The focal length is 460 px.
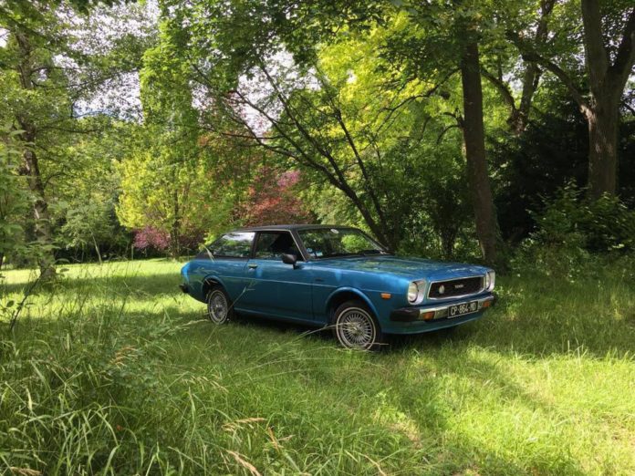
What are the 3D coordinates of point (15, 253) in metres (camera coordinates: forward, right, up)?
(3.25, -2.13, -0.11)

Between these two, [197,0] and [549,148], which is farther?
[549,148]

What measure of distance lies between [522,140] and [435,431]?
489 inches

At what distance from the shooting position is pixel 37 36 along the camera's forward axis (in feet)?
22.2

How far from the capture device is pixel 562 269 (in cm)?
804

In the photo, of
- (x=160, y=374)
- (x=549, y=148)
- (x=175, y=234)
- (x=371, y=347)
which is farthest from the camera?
(x=175, y=234)

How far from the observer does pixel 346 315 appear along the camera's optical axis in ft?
18.3

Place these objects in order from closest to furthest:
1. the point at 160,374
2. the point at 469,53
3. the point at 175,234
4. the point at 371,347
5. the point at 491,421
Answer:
the point at 160,374
the point at 491,421
the point at 371,347
the point at 469,53
the point at 175,234

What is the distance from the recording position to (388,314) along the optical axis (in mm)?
5082

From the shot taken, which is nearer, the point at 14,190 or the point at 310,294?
the point at 14,190

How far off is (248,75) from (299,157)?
3.07m

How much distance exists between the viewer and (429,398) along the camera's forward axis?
3.88 metres

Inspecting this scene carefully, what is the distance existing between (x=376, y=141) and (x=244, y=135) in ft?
11.0

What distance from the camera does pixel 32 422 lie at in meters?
2.31

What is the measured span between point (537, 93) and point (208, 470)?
19.7 metres

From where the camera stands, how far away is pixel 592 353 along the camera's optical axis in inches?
195

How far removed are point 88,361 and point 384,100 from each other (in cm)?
1170

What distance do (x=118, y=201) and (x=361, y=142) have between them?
62.1 ft

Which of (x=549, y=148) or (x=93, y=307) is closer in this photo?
(x=93, y=307)

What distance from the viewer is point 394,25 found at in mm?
10961

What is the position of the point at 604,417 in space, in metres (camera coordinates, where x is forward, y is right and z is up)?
(3.60, 2.24, -1.40)

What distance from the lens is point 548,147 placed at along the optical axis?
43.6 ft

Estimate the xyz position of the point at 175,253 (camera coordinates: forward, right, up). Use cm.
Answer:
(2470, -759, -81)
